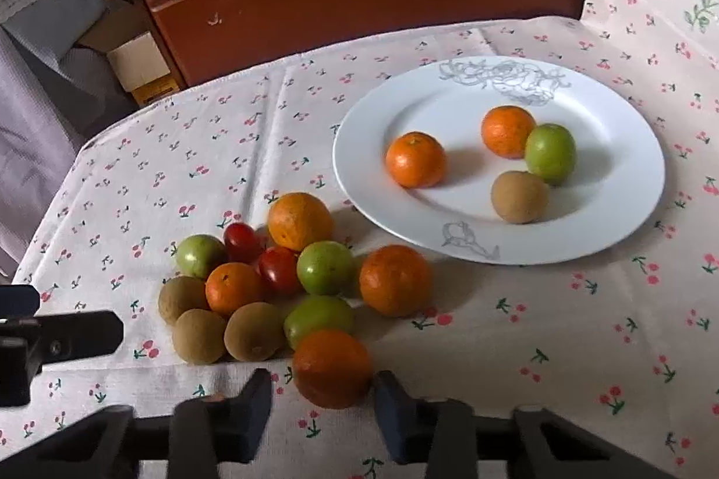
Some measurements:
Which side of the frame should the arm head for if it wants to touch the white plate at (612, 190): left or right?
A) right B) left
A

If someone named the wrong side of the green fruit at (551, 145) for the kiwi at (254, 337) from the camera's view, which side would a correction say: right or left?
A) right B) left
B

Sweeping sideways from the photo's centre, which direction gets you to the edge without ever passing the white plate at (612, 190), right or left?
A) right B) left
B

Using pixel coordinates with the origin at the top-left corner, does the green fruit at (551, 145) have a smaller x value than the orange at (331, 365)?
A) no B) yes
A

